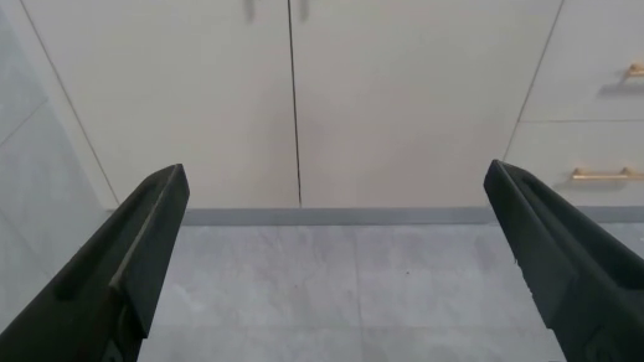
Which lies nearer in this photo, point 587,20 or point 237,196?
point 587,20

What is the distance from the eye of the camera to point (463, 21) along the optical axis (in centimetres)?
63.2

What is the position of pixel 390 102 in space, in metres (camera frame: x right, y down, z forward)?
(0.120, -0.139, 0.725)

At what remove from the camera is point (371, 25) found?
2.076 ft

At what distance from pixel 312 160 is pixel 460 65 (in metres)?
0.321

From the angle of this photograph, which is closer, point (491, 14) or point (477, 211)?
point (491, 14)

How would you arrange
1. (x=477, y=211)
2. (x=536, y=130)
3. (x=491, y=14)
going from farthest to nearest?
(x=477, y=211) → (x=536, y=130) → (x=491, y=14)

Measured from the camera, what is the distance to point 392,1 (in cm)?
61.0

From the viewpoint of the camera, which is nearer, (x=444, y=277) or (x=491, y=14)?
(x=491, y=14)

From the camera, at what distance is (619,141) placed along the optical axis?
2.597ft

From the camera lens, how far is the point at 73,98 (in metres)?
0.701

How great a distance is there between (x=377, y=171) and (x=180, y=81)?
415 mm

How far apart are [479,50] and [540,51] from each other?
100mm

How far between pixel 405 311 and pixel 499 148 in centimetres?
37.4

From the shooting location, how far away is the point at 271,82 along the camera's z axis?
2.274 feet

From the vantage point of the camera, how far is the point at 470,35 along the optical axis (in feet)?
2.124

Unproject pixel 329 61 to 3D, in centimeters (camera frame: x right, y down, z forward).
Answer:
(1.2, -19.7, 67.2)

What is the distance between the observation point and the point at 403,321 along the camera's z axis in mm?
795

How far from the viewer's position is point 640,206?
967mm

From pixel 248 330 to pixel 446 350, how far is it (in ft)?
1.234

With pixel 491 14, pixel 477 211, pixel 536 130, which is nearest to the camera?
pixel 491 14

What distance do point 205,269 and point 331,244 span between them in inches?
11.70

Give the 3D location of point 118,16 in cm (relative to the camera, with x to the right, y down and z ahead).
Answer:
(-31.2, -25.2, 61.2)
